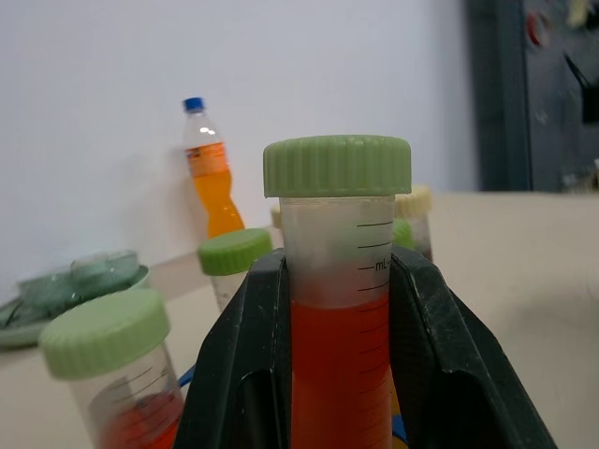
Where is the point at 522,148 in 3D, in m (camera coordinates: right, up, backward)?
(0.629, 0.223, -1.040)

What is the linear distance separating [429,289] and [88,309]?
0.115 meters

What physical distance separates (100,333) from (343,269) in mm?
78

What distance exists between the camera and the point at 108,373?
11.1cm

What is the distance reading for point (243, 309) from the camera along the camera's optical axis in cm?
6.9

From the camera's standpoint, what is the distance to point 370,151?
7.3 cm

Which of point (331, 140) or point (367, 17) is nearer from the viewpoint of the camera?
point (331, 140)

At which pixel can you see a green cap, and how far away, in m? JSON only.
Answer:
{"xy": [337, 168], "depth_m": 0.072}

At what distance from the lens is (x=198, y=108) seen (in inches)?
22.25

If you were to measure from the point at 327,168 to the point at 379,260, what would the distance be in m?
0.024

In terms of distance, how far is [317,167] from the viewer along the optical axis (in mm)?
73

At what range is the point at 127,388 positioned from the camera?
0.114m

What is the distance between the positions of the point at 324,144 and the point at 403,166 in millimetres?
18

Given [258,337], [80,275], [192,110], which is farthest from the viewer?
[192,110]

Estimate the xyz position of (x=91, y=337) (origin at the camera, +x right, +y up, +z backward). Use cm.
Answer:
(-6.3, -3.3, -10.8)

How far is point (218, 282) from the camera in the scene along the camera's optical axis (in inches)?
6.86

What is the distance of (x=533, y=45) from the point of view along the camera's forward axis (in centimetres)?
96.3
